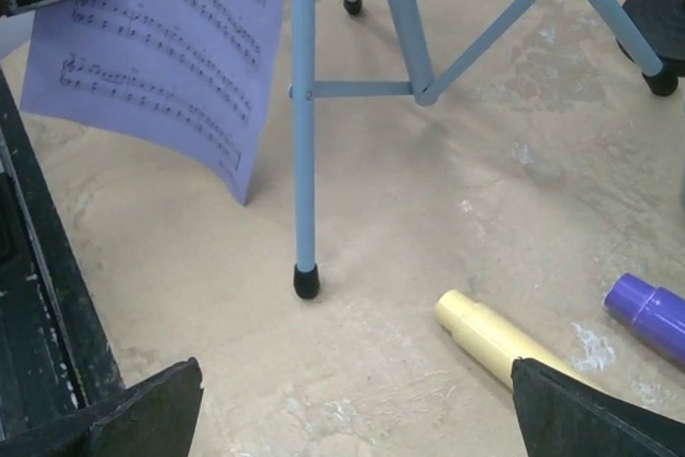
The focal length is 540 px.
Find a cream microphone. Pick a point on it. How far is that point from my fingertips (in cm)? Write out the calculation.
Where the fingertips would meet: at (355, 373), depth ≈ 14.6 cm
Cream microphone: at (492, 333), depth ≈ 33.0 cm
Forward = object depth - fingertip depth = 33.0 - 14.6 = 18.4 cm
Right of the fingertips ≈ 8.1 cm
Down from the fingertips ≈ 2.1 cm
Distance = √(forward² + right² + down²) = √(18.4² + 8.1² + 2.1²) = 20.2 cm
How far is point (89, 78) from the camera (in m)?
0.429
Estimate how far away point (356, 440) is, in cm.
35.1
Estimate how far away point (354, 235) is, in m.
0.428
